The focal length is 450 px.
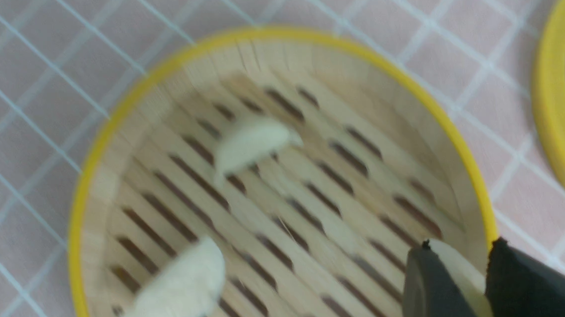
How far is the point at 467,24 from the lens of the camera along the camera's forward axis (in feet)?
1.041

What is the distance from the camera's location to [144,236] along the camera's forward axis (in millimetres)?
270

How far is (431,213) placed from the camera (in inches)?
10.40

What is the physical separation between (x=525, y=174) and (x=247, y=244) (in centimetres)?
18.4

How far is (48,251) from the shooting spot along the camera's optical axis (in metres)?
0.291

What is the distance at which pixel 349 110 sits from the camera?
28.7cm

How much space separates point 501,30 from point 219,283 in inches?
9.95

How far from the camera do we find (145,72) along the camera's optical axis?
319 millimetres

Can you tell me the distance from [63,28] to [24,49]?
32mm

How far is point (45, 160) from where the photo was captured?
308 mm

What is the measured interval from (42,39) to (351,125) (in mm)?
233

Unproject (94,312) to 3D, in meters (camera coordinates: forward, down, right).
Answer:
(0.240, 0.082, -0.100)

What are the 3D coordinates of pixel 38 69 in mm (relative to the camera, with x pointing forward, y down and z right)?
(328, -63, -174)

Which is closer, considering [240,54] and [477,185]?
[477,185]

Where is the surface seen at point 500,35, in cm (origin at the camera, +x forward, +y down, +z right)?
(31.4, -8.5, 14.9)

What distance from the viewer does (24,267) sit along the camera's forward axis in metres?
0.289

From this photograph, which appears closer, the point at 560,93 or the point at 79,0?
the point at 560,93

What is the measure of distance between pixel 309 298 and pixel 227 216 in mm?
68

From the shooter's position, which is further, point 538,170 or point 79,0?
point 79,0

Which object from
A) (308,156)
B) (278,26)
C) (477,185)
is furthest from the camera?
(278,26)

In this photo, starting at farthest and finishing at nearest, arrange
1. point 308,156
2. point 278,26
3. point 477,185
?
point 278,26, point 308,156, point 477,185

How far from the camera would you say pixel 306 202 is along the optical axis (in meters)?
0.271
